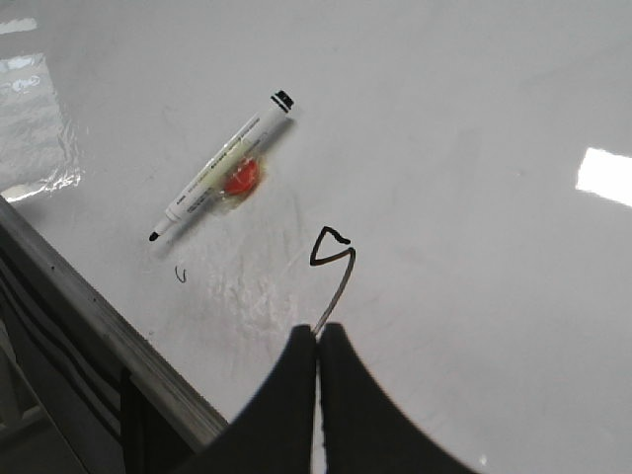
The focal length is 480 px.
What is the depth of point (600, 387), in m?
0.213
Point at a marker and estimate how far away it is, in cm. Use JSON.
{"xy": [209, 182], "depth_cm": 33.8}
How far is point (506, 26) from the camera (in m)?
0.301
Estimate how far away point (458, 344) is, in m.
0.245
